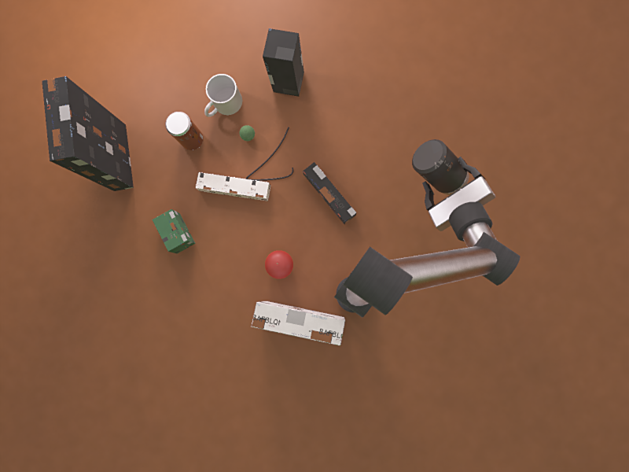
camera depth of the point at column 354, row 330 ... 47 inches
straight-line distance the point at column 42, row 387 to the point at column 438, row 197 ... 47 inches
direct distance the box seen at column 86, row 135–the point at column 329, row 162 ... 24 inches
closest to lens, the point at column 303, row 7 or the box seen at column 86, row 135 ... the box seen at column 86, row 135
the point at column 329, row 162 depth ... 49 inches
